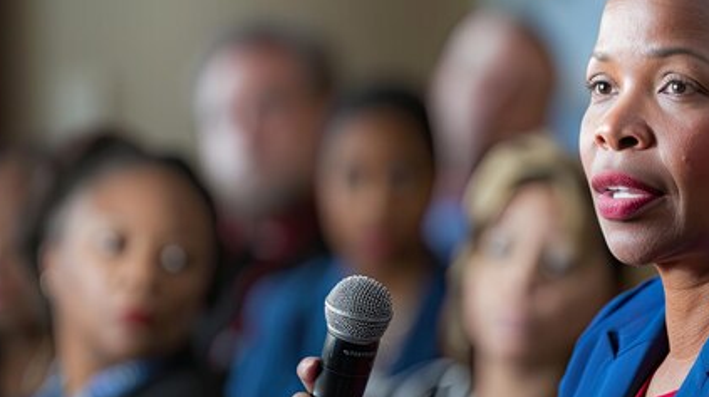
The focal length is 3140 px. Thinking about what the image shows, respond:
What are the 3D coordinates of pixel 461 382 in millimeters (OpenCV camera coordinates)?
(190, 326, 5561)

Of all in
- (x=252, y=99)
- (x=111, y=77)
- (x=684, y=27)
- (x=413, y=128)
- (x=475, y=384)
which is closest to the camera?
(x=684, y=27)

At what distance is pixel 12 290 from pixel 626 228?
16.3 feet

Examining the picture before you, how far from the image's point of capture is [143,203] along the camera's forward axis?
5.55 m

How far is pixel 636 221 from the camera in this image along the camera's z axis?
109 inches

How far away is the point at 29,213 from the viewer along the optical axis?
6.30 meters

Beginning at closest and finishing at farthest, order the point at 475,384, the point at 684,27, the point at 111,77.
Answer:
the point at 684,27
the point at 475,384
the point at 111,77

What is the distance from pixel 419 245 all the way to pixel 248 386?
0.52 meters

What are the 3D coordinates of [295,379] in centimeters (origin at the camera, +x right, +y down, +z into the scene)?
(-13, 41, 707)

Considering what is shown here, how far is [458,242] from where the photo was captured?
7.91m

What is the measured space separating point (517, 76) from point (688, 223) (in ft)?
20.0

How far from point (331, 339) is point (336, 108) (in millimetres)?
4978

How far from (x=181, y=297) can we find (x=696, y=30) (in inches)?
112

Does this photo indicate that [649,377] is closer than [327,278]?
Yes

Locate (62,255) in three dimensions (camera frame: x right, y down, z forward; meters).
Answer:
(-0.53, 0.10, 5.77)

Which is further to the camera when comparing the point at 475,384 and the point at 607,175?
the point at 475,384

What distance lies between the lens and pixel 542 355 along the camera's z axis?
5218 mm

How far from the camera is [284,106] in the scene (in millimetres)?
9857

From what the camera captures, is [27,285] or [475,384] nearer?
[475,384]

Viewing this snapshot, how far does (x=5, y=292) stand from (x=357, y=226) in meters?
0.93

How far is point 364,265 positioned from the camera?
23.7 ft

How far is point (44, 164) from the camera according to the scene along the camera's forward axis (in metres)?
7.74

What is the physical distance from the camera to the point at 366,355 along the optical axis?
297cm
